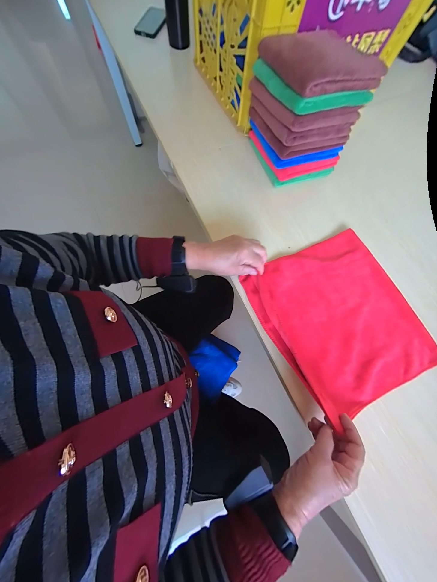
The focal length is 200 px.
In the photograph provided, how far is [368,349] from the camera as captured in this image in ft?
1.278

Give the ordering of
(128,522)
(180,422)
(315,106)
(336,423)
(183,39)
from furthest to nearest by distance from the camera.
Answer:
(183,39) → (315,106) → (336,423) → (180,422) → (128,522)

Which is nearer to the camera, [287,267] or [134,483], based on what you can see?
[134,483]

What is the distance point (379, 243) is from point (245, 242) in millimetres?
405

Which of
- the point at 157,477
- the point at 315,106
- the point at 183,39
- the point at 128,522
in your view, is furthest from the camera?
the point at 183,39

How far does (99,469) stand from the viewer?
0.481 feet

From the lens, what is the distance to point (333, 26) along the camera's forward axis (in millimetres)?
435

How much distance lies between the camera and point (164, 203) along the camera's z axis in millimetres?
1931

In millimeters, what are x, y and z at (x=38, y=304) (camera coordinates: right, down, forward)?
(-149, 11, 166)

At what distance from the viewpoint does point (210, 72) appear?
64.1 centimetres

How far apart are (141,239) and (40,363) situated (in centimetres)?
26.3

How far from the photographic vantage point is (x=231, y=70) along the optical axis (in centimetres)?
52.0

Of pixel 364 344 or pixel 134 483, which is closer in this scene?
pixel 134 483

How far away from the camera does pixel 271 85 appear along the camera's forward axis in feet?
1.317

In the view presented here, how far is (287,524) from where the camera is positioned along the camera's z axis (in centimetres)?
23.3

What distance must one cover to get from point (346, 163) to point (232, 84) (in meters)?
0.375

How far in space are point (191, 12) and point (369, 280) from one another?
960 mm

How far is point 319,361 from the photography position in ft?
1.209

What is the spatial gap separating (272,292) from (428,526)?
17.67 inches

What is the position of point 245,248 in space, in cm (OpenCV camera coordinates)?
(4.7, -7.6, 35.6)

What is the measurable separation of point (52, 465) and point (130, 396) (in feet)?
0.215

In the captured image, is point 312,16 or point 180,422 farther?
point 312,16

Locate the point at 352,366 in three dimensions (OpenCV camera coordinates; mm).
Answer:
(251, 141, 377)
